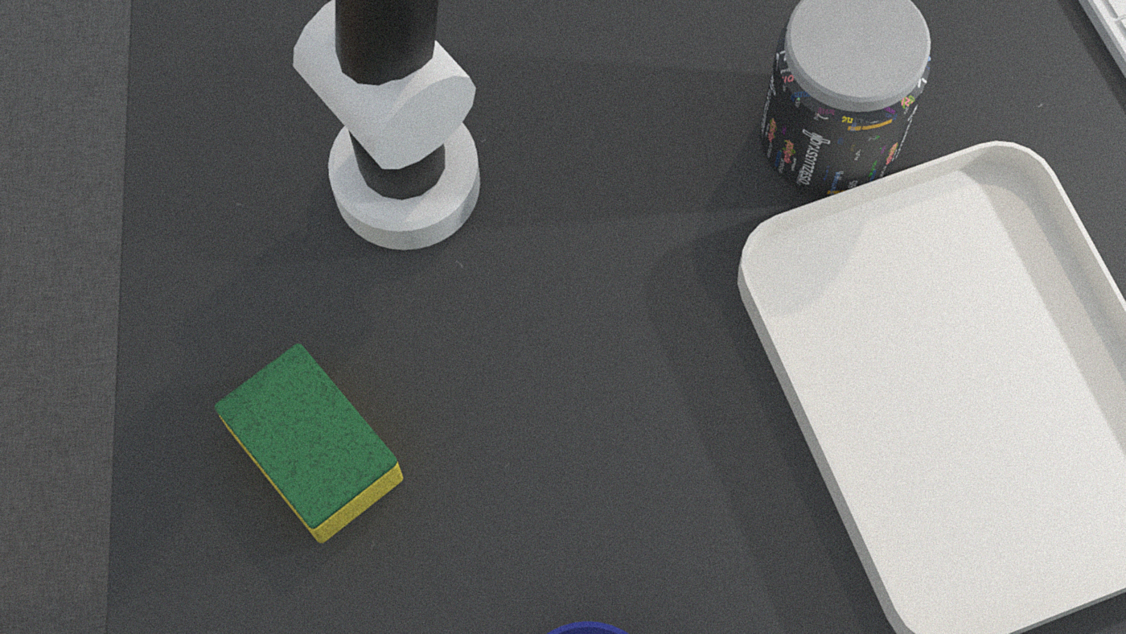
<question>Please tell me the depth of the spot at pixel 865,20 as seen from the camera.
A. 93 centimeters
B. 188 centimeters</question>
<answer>A. 93 centimeters</answer>
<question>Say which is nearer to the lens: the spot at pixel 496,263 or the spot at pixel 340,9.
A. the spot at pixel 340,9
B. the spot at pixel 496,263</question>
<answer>A. the spot at pixel 340,9</answer>
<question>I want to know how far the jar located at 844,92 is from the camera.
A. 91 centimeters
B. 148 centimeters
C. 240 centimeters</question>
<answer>A. 91 centimeters</answer>
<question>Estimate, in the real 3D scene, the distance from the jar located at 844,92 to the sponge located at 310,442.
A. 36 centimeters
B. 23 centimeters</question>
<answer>A. 36 centimeters</answer>
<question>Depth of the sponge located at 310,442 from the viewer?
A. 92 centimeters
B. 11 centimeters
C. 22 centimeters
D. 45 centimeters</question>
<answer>A. 92 centimeters</answer>
